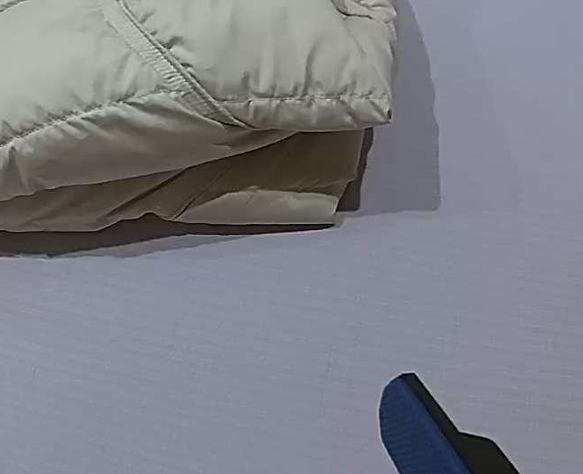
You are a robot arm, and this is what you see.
Q1. What's the depth of the spot at (195, 468) in this frame, in cm?
A1. 25.1cm

Q2. Which one is more distant from the lens: the spot at (556, 243) or the spot at (325, 30)?
A2. the spot at (556, 243)

Q3. What is the depth value of the spot at (255, 12), in cm?
A3. 24.0cm

Q4. Range to the spot at (364, 368), in cm?
A4. 27.0cm

Q5. In this picture, how far from the camera is the spot at (325, 424), in cm?
A5. 25.8cm

Q6. Find the distance between the spot at (195, 468) and the spot at (314, 364). Report lengths in cm.
A6. 7.9cm

Q7. Distance from the spot at (364, 368) to the spot at (255, 12), in cm?
A7. 17.9cm

